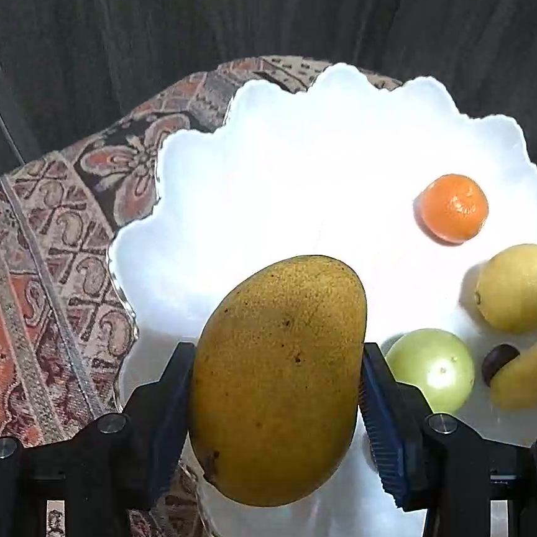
Prompt: From the camera's point of view, is the mango at (276, 371) or the paisley woven cloth farther away? Tell me briefly.
Response: The paisley woven cloth, I'd say.

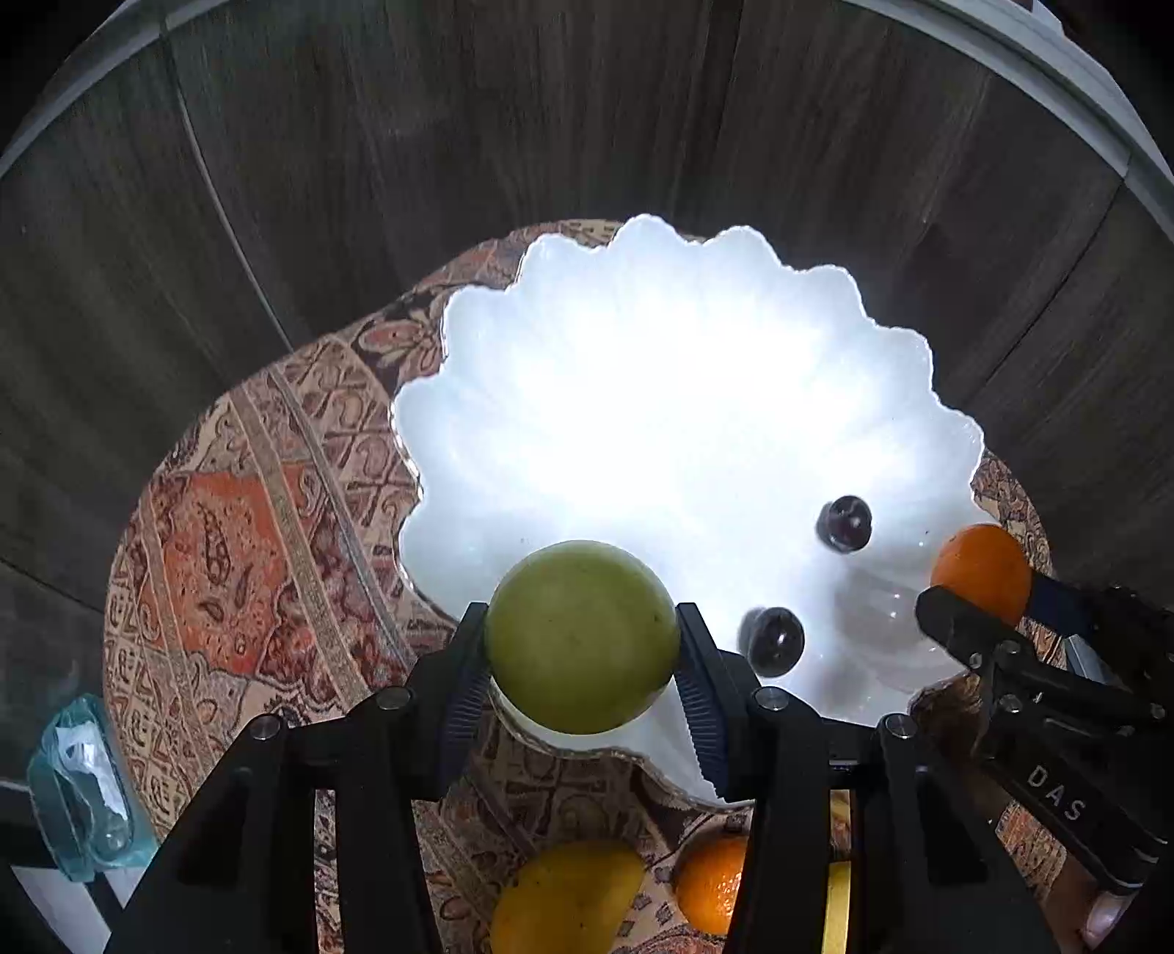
Prompt: From the camera's point of view, is the orange at (723, 872) or the green apple farther away? Tell me briefly.
Response: The orange, I'd say.

